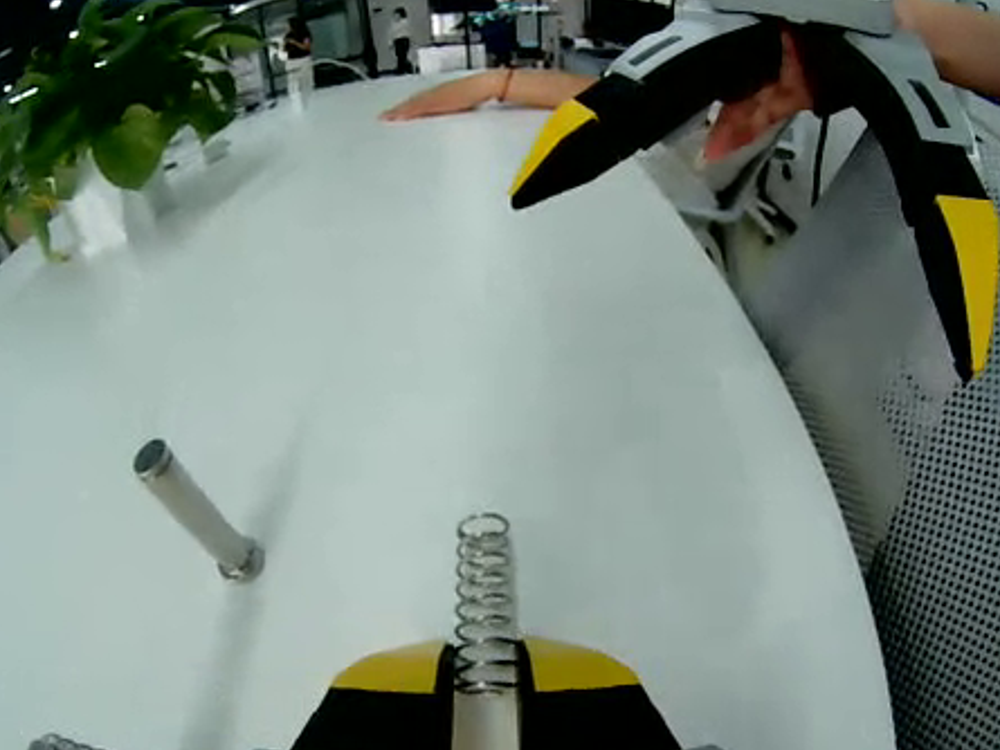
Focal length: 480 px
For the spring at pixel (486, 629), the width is 0.6 inches.
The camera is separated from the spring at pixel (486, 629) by 4.9 inches.
